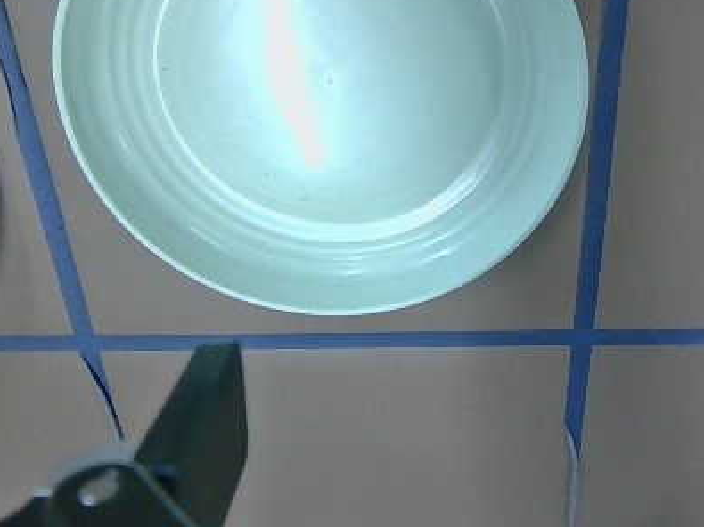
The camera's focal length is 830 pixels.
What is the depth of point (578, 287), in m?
0.38
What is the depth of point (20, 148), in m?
0.35
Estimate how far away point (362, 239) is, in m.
0.35
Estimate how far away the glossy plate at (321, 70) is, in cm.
30.0
